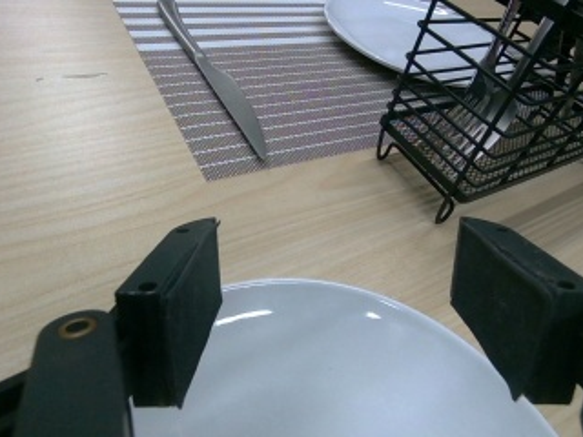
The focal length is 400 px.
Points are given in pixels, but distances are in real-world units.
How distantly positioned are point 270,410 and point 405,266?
0.11 m

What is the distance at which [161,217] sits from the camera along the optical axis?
20.8cm

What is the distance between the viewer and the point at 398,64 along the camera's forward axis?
0.34 meters

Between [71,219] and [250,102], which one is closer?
[71,219]

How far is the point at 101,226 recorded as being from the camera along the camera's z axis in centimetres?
19.7

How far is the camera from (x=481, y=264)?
8.9cm

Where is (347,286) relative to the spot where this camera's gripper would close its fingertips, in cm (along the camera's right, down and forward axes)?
(1.0, 2.3, 5.8)

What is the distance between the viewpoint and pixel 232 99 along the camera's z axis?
28.3cm

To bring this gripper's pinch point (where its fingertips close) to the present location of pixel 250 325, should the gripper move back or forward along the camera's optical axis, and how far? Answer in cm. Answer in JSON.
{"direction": "forward", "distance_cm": 4.6}

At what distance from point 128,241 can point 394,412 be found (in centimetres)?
14.3

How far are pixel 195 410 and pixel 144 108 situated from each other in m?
0.20

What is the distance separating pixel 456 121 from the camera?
0.22m

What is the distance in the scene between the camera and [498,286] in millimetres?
82

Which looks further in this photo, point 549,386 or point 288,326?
point 288,326

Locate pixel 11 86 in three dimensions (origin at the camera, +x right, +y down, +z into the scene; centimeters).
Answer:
(-17.7, -8.4, 25.4)

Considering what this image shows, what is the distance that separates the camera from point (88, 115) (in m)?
0.25

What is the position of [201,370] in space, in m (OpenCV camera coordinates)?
(-0.033, 0.056, 0.145)

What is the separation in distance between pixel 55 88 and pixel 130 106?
4.9 centimetres

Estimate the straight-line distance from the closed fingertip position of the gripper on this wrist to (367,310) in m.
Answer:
0.07

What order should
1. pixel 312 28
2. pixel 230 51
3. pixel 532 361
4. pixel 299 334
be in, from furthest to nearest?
pixel 312 28
pixel 230 51
pixel 299 334
pixel 532 361

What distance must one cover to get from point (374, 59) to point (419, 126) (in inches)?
4.51

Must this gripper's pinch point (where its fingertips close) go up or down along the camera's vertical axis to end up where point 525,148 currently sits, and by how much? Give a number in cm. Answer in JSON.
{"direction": "up", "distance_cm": 4.5}

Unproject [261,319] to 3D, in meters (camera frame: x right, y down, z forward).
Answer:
(-0.012, 0.041, 0.160)

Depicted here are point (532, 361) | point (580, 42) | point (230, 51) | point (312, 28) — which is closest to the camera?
point (532, 361)

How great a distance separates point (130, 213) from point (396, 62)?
284 mm

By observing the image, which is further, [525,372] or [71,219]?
[71,219]

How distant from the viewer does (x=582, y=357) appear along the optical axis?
0.07 metres
